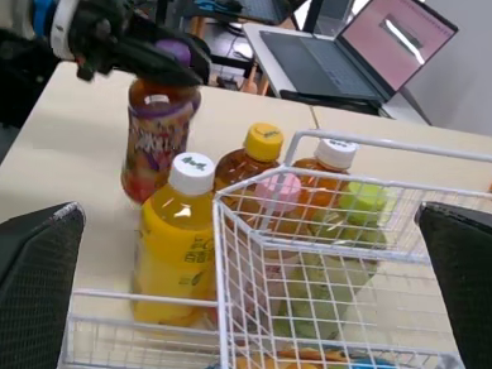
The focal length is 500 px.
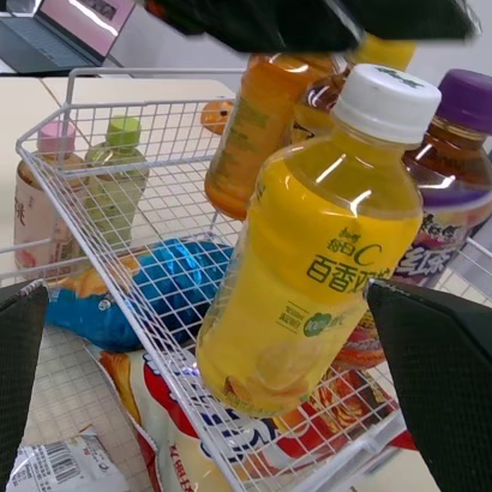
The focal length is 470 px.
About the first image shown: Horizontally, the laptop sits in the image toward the right.
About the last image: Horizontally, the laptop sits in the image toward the left.
